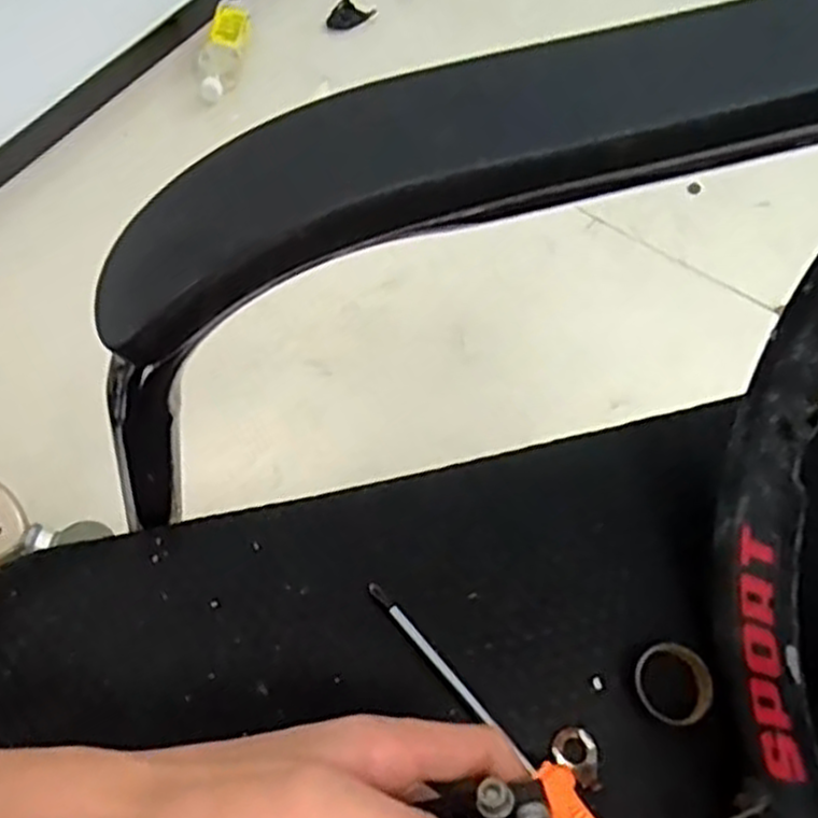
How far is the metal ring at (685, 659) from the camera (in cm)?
34.8
